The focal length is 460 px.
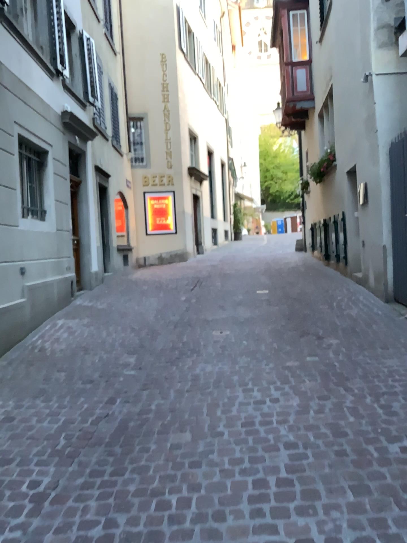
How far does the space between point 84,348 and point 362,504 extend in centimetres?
344

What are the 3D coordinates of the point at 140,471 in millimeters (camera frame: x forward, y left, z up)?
(2385, 328, -1074)

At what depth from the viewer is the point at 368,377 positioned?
11.1ft

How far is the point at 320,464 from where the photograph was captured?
2266 millimetres

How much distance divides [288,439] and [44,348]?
312cm

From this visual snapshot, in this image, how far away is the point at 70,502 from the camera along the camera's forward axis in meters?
2.17

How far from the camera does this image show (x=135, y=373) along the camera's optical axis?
3971mm

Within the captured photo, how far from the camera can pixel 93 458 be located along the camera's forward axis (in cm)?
256

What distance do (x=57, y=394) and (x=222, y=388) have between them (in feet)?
4.19

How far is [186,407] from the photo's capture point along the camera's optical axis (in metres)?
3.16

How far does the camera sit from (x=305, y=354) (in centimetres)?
408

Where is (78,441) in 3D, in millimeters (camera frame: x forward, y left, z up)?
(2766, 754, -1066)

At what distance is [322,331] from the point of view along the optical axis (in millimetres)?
4824

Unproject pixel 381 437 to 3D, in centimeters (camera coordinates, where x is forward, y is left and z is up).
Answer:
(248, -98, -93)

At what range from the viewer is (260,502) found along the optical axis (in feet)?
6.60

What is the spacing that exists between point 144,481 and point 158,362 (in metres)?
1.96
